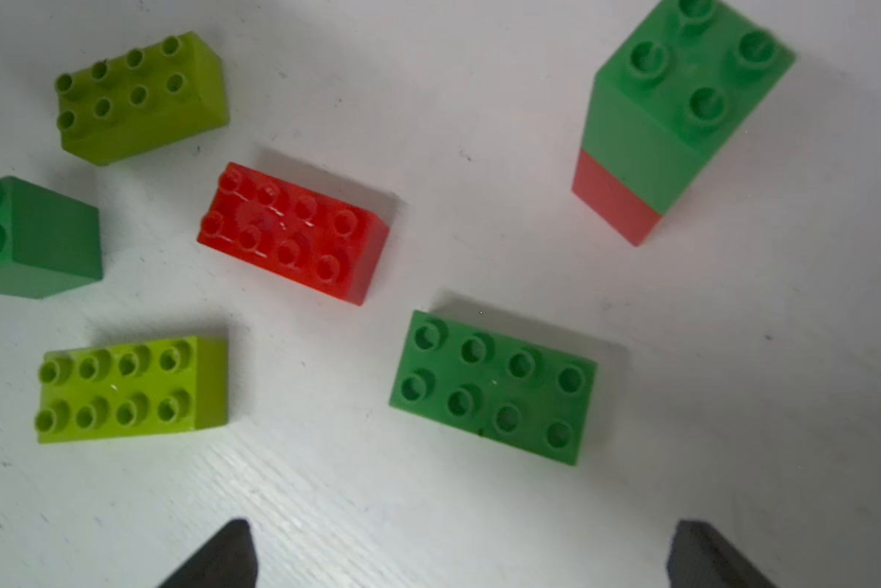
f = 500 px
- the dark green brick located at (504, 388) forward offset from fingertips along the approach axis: 2.6 inches
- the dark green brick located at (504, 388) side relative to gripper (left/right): Right
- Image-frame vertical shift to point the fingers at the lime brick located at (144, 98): Up
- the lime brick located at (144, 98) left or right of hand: Left
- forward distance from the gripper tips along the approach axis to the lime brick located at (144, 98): 5.7 inches
